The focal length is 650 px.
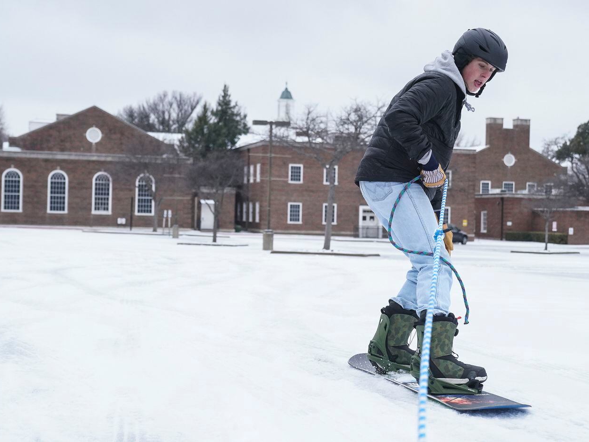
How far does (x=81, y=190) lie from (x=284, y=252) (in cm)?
3335

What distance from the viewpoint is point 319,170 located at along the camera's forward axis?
50.3 metres

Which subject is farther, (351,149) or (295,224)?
(295,224)

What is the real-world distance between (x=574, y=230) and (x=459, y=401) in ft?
143

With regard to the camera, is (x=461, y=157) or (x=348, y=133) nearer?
(x=348, y=133)

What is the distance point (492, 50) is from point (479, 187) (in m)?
59.4

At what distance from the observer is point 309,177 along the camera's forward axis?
1988 inches

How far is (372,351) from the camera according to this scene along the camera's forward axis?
4177mm

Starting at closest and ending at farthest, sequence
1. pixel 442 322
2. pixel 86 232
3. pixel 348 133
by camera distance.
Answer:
1. pixel 442 322
2. pixel 348 133
3. pixel 86 232

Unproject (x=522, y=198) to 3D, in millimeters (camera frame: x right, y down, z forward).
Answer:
(18224, -1759, 51420)

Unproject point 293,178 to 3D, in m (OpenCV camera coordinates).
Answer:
(-0.11, -3.30, 50.44)

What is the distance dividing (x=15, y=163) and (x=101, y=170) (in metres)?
6.44

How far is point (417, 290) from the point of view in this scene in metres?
3.80

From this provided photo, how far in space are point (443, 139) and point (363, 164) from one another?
51 cm

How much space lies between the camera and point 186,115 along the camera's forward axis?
3048 inches

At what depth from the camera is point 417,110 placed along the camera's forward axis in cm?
361

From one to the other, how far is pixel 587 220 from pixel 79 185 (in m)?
37.6

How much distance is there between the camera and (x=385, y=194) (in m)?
3.93

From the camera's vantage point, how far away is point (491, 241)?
1944 inches

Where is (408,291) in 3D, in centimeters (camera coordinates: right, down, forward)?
(72, 45, 407)

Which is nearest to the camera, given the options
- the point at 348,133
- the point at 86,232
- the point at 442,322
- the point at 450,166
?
the point at 442,322

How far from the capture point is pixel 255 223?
174 ft

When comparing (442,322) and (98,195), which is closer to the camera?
(442,322)
